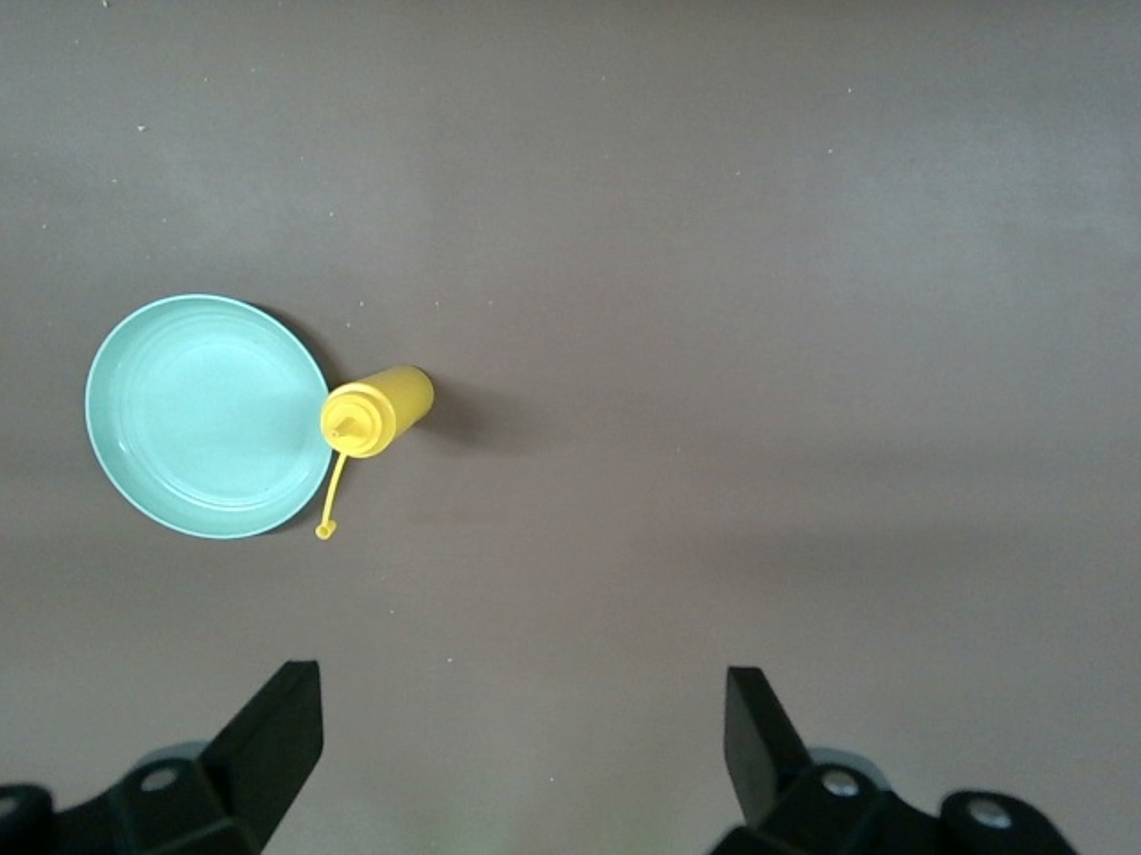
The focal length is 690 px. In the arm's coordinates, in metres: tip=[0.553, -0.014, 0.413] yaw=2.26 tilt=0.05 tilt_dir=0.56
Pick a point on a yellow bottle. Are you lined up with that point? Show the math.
Yellow bottle: at (369, 410)
Where the gripper would land: (560, 420)
Error right in the image ≈ -0.112 m
Error up in the image ≈ 0.030 m
Image right, in the arm's axes = (cos(yaw), sin(yaw)) = (cos(2.26), sin(2.26)) = (-0.636, 0.772)
Image up, in the arm's axes = (-sin(yaw), cos(yaw)) = (-0.772, -0.636)
Move = error right × image right + error up × image up = -0.112 × (-0.636, 0.772) + 0.030 × (-0.772, -0.636) = (0.048, -0.106) m
New position = tip + move = (0.553, -0.014) + (0.048, -0.106) = (0.601, -0.120) m
Length of the move = √(0.048² + (-0.106)²) = 0.116 m
Lined up (within 0.02 m)? 0.116 ≥ 0.02, so no
